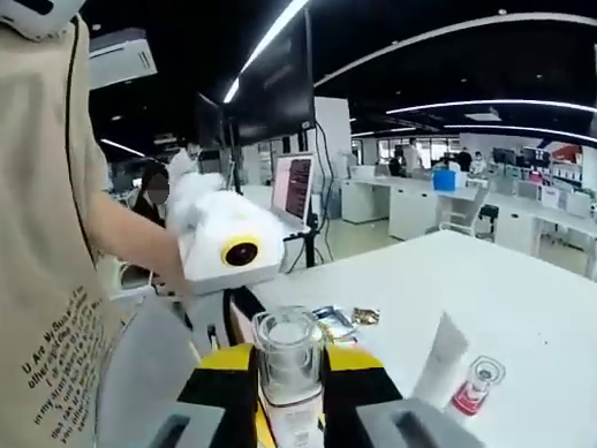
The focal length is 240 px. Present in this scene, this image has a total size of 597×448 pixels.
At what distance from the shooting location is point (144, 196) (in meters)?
1.562

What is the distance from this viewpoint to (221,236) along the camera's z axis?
14.7cm

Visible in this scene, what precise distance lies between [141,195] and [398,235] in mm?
2930

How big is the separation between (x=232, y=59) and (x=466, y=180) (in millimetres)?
3538

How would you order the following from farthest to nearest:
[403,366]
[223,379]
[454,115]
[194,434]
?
[454,115] → [403,366] → [223,379] → [194,434]

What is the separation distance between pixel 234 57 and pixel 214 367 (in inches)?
137.28

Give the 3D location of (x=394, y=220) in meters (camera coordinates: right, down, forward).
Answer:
(1.277, -0.057, 3.054)

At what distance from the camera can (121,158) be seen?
4258 millimetres

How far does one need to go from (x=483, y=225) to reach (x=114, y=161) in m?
6.940

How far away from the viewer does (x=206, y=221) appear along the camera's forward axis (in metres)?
0.147

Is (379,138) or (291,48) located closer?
(291,48)

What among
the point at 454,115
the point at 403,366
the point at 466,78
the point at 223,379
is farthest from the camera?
the point at 454,115

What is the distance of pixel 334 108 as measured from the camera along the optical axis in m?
4.462

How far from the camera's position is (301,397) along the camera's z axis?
0.301ft

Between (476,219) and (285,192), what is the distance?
1756mm

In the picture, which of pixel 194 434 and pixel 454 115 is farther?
pixel 454 115

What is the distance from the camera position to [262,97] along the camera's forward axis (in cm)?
77.7

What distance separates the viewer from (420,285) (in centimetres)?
62.7

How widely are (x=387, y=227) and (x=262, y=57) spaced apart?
3387 millimetres

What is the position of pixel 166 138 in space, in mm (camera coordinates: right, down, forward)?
(-2881, -1929, 4564)

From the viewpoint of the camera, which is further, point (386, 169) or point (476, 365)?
point (386, 169)

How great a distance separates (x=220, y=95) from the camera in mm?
3589

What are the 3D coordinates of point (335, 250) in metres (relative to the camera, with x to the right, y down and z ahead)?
(0.454, 0.318, 2.906)
